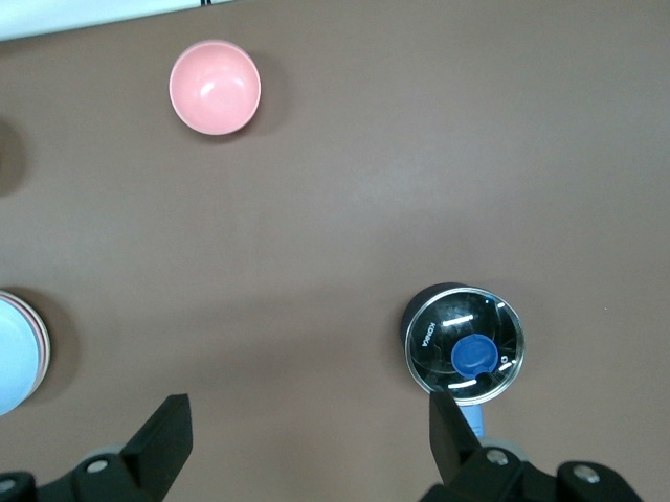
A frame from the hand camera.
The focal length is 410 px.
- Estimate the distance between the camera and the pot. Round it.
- 24 inches.
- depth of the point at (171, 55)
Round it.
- 25 inches.
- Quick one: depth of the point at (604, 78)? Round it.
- 25 inches.
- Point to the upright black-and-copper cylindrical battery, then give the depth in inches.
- I can't spot any upright black-and-copper cylindrical battery.
